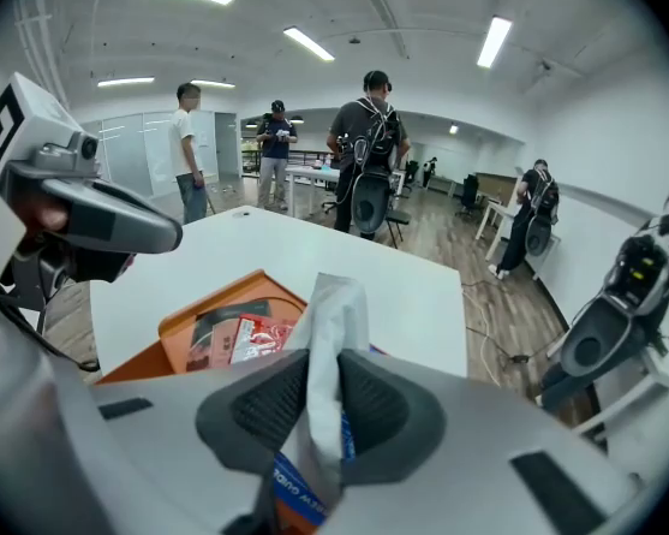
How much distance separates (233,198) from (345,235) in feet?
12.105

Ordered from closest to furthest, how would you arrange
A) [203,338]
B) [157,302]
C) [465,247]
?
[203,338], [157,302], [465,247]

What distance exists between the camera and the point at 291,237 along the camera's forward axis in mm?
469

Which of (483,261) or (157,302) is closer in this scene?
(157,302)

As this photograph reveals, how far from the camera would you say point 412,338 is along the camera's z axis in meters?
0.252

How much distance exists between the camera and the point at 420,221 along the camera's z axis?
318.0 cm

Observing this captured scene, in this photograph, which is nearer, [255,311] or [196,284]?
[255,311]

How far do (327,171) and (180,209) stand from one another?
287.1 centimetres

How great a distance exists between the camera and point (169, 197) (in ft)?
10.777

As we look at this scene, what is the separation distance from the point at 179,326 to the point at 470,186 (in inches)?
209.92

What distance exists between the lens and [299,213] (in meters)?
2.815

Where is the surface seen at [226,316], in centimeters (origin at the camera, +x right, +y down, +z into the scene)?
(-10.5, 4.9, 15.8)

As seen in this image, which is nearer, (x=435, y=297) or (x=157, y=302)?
(x=157, y=302)

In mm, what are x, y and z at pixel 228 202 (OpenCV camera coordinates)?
(-2059, -1265, 3091)

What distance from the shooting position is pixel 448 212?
4.132m

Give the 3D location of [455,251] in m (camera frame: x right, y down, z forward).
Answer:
(1.708, -0.208, 2.304)

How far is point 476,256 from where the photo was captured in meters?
2.247

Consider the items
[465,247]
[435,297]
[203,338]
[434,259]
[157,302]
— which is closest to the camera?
[203,338]

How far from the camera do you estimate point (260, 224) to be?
0.528 metres

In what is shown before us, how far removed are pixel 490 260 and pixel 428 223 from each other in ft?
4.347

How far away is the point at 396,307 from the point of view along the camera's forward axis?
302mm

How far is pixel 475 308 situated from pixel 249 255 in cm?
183.0

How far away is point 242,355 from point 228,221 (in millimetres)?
535
